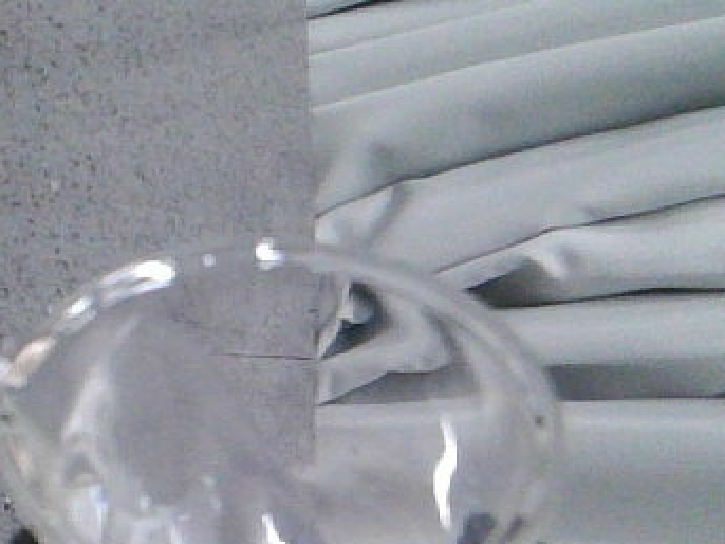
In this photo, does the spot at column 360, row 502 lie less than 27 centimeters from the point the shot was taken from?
yep
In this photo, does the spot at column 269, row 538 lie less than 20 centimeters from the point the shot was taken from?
yep
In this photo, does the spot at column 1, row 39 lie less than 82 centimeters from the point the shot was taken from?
yep
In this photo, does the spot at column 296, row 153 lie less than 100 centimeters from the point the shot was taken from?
yep
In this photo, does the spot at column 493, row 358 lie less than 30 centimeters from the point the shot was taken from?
nope
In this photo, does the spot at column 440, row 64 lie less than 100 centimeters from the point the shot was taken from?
yep
